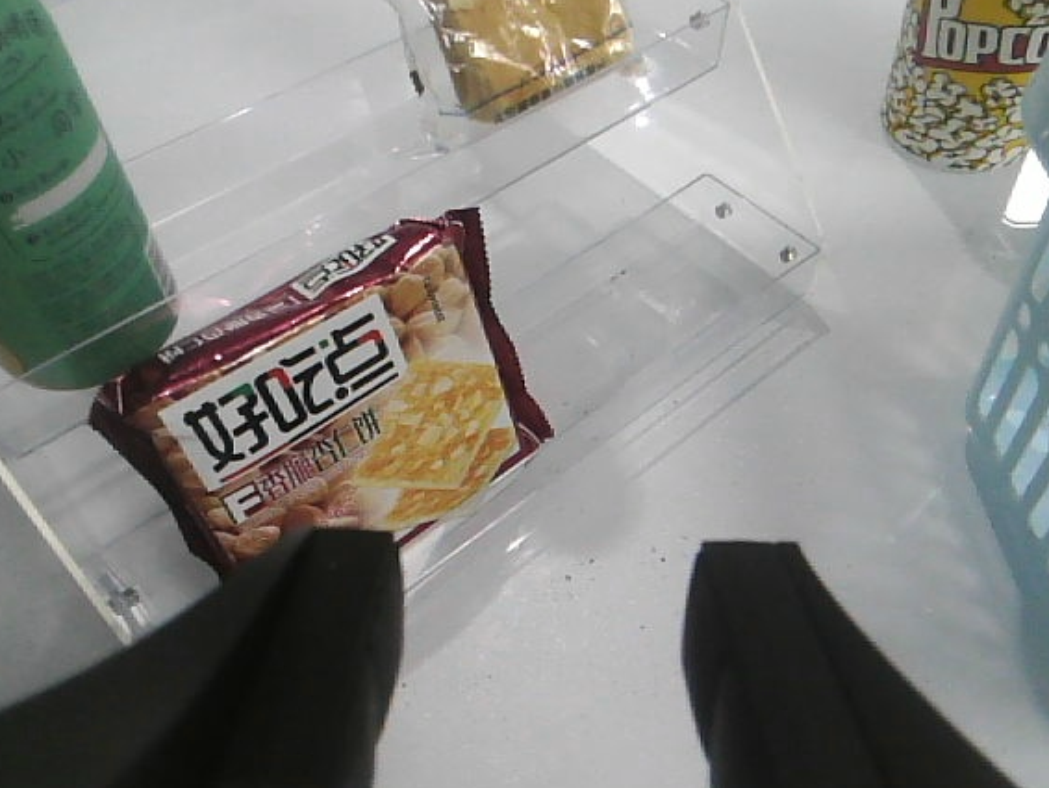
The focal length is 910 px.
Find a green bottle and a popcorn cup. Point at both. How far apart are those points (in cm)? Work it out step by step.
Green bottle: at (62, 275), depth ≈ 27.9 cm
Popcorn cup: at (972, 43), depth ≈ 47.0 cm
Offset in the image plane ≈ 39.2 cm
Depth offset = 47.0 - 27.9 = 19.1 cm
Distance = sqrt(offset in the image plane^2 + depth offset^2) = sqrt(39.2^2 + 19.1^2) = 43.6 cm
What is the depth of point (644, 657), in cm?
36.1
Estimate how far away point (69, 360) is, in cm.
29.4
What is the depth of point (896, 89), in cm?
53.3
